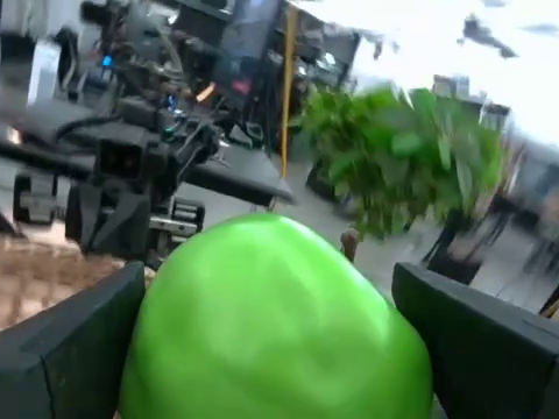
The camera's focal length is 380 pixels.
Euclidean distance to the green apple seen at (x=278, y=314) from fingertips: 3.3 cm
